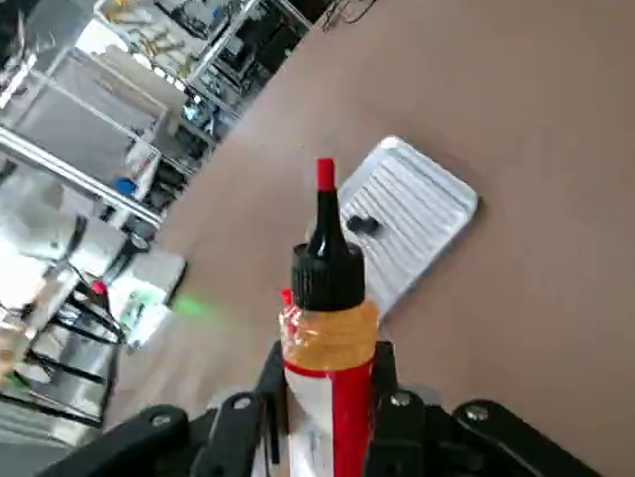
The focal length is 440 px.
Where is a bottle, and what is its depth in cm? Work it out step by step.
Location: (329, 322)
Opposite edges: (280, 318), (377, 318)
Apparent span = 377 - 280 = 97 px
Physical span ≈ 2.8 cm
Distance = focal length * physical span / apparent span = 440 * 2.8 / 97 = 12.7 cm
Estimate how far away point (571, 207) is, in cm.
36.5
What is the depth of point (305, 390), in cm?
12.3
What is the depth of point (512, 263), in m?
0.378
